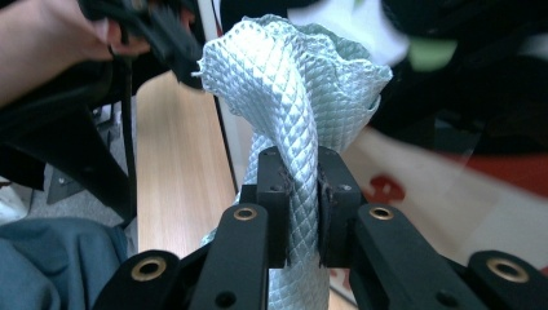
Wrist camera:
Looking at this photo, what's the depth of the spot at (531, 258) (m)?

0.093

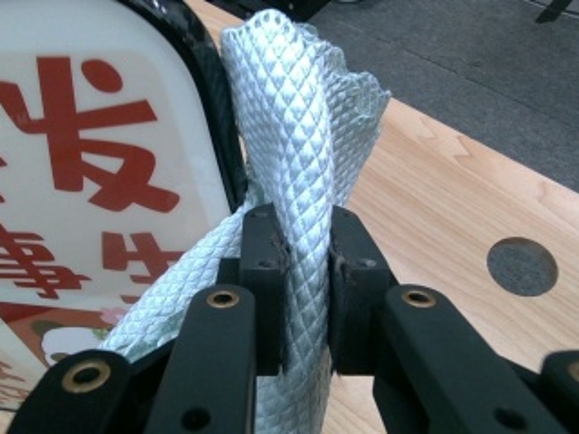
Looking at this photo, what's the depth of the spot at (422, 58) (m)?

1.297

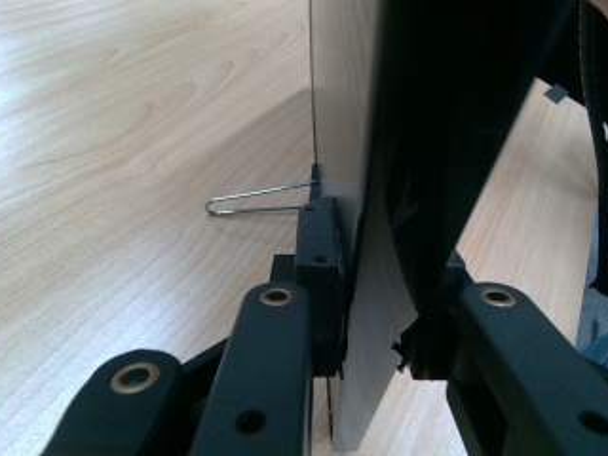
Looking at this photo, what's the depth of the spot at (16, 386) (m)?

0.186

